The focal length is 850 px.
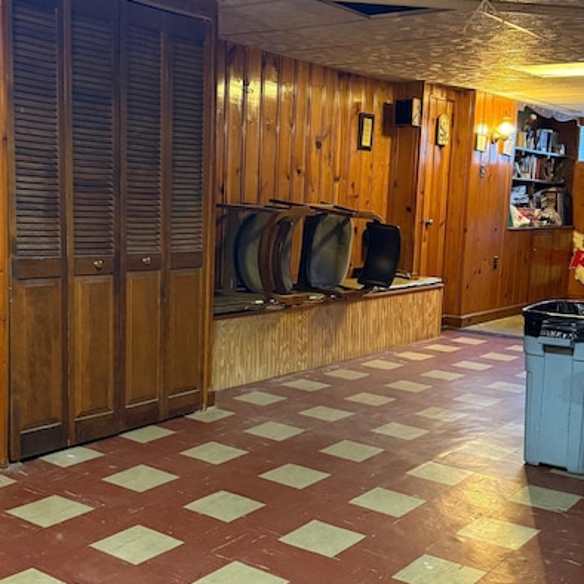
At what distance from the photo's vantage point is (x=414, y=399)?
5.83 meters

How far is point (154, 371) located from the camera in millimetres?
4946

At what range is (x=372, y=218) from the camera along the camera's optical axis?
23.0 ft

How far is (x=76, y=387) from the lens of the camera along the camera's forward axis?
4464mm

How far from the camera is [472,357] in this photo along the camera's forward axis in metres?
7.37

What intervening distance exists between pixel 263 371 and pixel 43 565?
3.28m

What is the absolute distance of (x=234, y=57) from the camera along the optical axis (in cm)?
671

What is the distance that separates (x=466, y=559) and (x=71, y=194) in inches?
102

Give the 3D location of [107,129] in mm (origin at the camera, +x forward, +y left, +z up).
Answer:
(4505, 967, 848)

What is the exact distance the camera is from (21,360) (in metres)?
4.17

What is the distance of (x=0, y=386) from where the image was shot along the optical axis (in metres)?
4.08

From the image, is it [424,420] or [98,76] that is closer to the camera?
[98,76]

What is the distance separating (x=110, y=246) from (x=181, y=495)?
1475 mm

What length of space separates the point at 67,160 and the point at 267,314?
87.8 inches

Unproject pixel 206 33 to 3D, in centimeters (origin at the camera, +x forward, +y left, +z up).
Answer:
(506, 50, 151)

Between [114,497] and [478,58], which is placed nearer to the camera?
[114,497]

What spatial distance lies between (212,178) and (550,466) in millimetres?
2565

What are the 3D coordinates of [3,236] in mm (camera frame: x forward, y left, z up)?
(4028, 1360, 261)

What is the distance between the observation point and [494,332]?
8.74 m

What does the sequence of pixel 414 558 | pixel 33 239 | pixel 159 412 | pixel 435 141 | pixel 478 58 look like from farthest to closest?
1. pixel 435 141
2. pixel 478 58
3. pixel 159 412
4. pixel 33 239
5. pixel 414 558

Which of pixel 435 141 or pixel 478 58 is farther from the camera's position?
pixel 435 141

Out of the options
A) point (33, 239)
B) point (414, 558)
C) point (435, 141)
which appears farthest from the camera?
point (435, 141)

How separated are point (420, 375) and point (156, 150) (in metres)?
2.89
